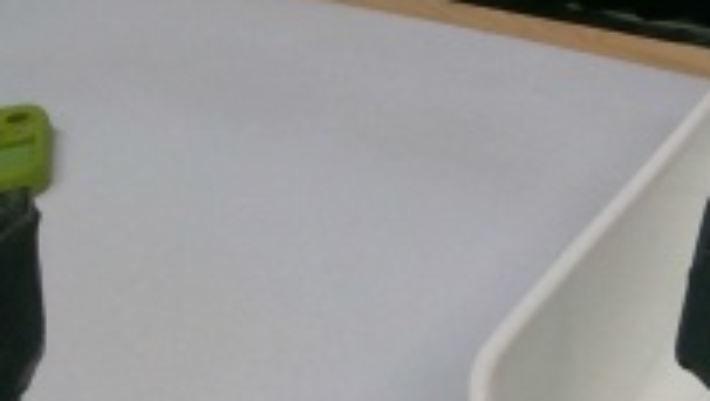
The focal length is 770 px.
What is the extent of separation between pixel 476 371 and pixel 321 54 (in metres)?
0.370

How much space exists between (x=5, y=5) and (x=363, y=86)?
12.10 inches

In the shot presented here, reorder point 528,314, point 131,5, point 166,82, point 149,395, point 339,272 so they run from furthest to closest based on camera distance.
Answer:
point 131,5, point 166,82, point 339,272, point 149,395, point 528,314

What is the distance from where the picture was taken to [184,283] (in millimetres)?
279

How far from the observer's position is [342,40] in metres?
0.484

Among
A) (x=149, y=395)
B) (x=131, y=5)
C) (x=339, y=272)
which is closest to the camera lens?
(x=149, y=395)

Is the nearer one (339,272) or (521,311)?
(521,311)

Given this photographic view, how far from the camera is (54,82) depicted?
432 mm

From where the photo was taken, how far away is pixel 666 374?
0.234 m

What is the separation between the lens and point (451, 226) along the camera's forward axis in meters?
0.310

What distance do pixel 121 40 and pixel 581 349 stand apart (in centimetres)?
41.1

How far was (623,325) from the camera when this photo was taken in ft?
0.588

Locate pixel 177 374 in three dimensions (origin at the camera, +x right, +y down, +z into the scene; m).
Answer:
(-0.057, 0.055, 0.240)

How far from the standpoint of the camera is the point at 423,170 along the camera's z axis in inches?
13.64

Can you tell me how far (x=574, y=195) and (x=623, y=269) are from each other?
172 mm

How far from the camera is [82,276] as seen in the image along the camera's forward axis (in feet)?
0.925

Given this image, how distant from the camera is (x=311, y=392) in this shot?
235 mm

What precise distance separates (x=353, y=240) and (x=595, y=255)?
6.53 inches

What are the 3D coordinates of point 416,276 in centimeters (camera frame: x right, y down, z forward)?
(2.2, 2.8, 28.4)

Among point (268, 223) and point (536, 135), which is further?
point (536, 135)

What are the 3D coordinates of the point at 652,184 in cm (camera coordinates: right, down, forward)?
(5.9, -0.3, 16.0)

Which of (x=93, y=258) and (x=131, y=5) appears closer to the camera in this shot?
(x=93, y=258)

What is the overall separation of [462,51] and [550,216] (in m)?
0.179
